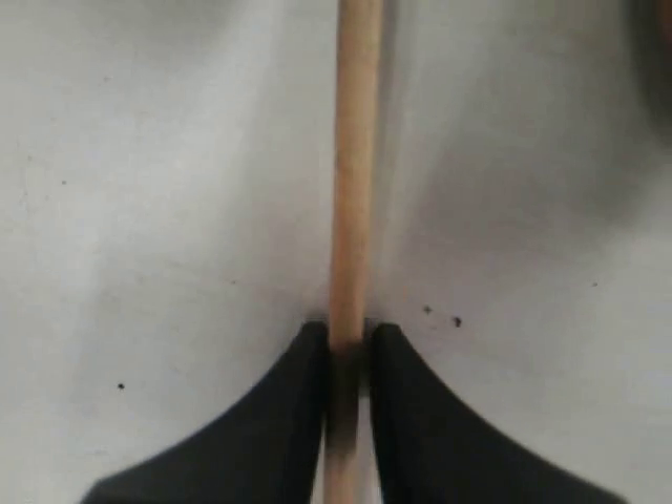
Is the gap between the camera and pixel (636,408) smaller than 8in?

Yes.

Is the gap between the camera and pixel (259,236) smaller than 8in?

Yes.

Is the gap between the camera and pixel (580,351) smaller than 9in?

Yes.

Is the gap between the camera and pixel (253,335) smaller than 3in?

No.

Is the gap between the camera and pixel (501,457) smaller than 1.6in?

No.

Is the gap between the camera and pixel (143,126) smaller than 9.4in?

Yes.

